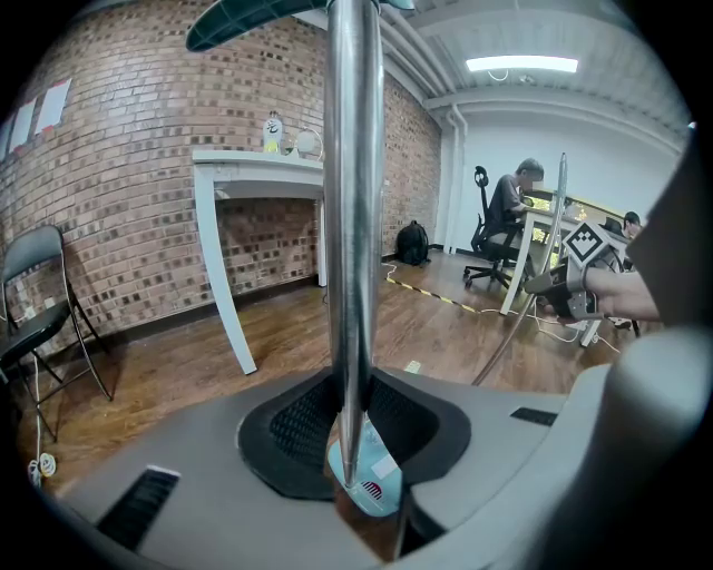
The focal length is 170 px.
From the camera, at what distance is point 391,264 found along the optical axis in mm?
2024

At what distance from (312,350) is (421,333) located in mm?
571

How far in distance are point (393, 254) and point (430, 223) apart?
1.282 meters

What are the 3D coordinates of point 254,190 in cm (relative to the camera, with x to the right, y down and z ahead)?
(-42.2, -38.8, 62.6)

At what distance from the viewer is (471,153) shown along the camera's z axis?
6.812 ft

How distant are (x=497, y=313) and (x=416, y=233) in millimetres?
1277

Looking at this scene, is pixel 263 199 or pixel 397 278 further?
pixel 397 278

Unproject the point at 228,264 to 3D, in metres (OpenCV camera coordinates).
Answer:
(-0.748, -0.093, 0.895)

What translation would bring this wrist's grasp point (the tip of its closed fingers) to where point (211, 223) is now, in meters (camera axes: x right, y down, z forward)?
(-0.387, -0.206, 0.254)

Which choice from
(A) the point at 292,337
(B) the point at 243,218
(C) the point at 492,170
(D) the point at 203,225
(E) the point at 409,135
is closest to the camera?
(D) the point at 203,225

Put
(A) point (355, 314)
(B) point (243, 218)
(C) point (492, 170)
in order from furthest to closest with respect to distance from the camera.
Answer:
(C) point (492, 170) → (B) point (243, 218) → (A) point (355, 314)

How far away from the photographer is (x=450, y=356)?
678mm

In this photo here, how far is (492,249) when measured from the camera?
1273 mm

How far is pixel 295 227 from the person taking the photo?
1145 millimetres

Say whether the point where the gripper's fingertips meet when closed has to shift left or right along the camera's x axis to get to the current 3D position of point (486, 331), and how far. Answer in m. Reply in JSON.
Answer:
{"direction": "right", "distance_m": 0.804}

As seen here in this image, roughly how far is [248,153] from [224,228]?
0.661m

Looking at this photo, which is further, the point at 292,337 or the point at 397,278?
the point at 397,278

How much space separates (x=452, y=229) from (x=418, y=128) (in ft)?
5.697

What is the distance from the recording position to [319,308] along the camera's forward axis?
1.063 metres

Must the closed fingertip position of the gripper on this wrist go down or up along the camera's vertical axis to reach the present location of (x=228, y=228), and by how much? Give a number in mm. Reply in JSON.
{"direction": "up", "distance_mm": 352}

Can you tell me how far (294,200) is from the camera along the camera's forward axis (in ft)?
3.534

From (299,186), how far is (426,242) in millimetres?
1811

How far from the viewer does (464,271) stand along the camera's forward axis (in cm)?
191.4

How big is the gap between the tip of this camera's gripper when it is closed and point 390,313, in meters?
0.969

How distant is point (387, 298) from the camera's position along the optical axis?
47.75 inches

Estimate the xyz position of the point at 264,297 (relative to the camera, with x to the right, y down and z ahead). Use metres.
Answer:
(-0.616, 0.130, 1.115)

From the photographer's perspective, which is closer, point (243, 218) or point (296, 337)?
point (296, 337)
